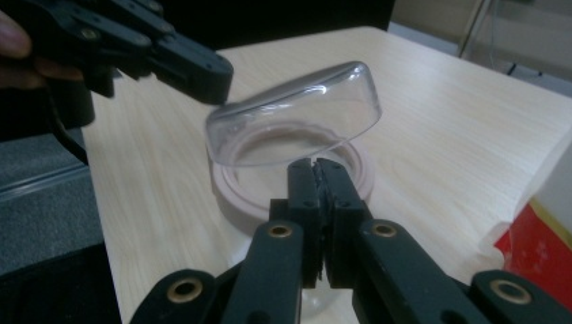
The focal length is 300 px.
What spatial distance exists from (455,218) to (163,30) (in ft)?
0.815

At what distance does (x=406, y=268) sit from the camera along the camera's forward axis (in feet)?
0.185

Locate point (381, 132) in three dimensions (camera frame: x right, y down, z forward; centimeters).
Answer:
(10.7, -3.3, 33.2)

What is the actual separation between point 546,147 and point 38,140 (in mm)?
1732

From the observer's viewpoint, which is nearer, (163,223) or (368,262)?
(368,262)

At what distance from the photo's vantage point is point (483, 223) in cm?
23.5

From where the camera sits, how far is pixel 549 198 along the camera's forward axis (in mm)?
158

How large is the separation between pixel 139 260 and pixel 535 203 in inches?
9.80

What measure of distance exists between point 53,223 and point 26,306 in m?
0.909

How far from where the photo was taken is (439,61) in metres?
0.503

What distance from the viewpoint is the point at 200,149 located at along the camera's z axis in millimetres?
300

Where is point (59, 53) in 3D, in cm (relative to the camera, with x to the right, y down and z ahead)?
(-10.5, -5.0, 13.6)

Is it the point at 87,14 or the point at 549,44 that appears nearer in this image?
the point at 87,14

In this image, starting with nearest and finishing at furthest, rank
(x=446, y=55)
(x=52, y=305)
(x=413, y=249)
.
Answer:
(x=413, y=249) → (x=52, y=305) → (x=446, y=55)

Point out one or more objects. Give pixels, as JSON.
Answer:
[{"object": "transparent domed lid", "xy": [298, 115]}]

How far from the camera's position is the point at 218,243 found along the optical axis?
21.5 centimetres

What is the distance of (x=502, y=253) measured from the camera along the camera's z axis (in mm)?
214

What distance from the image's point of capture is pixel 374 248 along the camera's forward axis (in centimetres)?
6.3
